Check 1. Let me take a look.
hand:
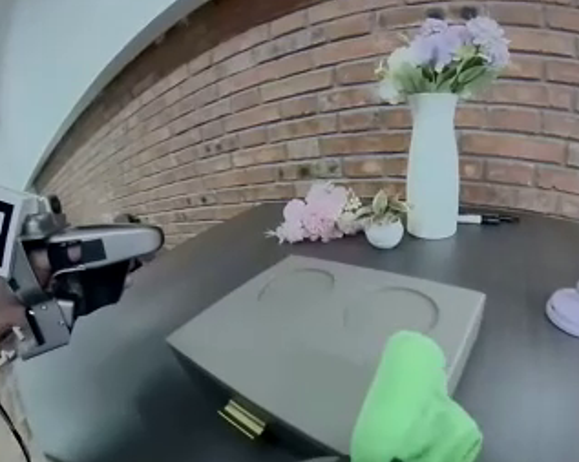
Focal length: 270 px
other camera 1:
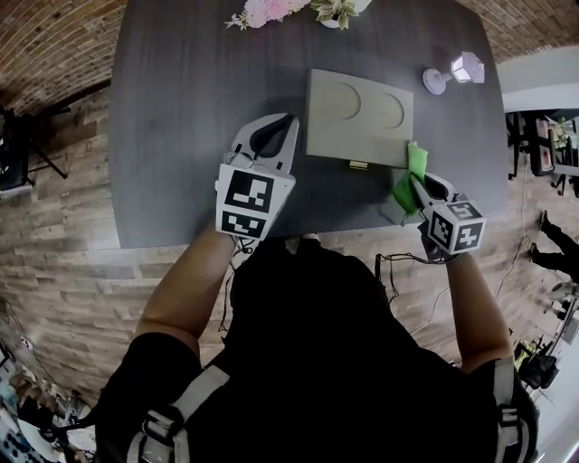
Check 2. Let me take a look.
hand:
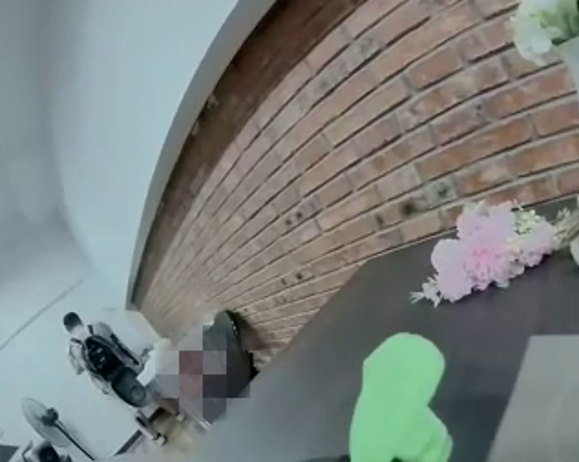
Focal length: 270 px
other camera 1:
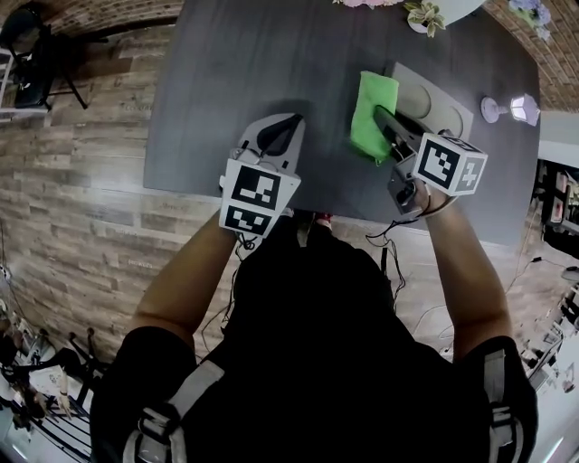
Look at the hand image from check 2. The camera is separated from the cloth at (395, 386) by 0.09 m.
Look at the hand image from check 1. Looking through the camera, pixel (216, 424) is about 0.20 m away.
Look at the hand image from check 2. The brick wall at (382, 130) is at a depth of 0.61 m.
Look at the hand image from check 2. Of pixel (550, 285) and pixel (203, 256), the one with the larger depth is pixel (203, 256).
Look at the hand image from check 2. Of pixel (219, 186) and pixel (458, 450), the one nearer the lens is pixel (458, 450).
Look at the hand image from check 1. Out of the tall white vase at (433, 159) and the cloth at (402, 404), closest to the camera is the cloth.
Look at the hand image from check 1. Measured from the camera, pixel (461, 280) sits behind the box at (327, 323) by 0.10 m.
